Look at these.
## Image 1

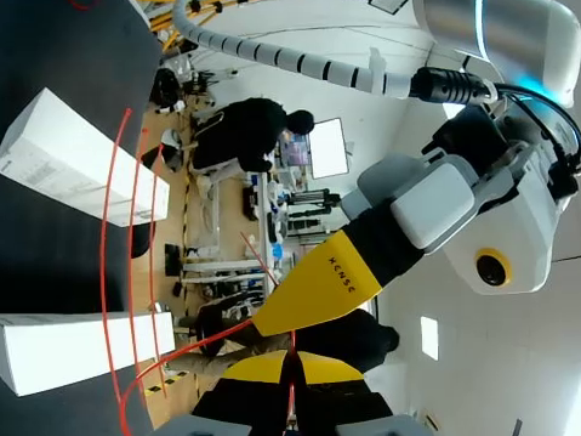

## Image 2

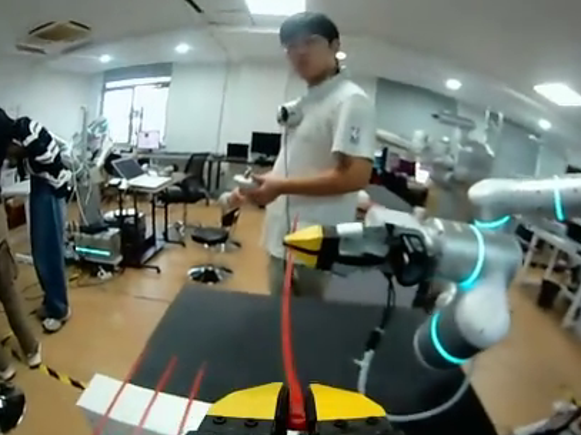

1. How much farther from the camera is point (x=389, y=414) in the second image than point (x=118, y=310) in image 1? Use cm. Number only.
7
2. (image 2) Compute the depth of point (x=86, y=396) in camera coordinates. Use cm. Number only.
27
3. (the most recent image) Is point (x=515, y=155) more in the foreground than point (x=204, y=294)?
No.
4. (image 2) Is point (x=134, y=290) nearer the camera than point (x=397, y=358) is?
No.
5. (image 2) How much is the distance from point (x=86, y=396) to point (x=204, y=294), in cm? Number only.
49
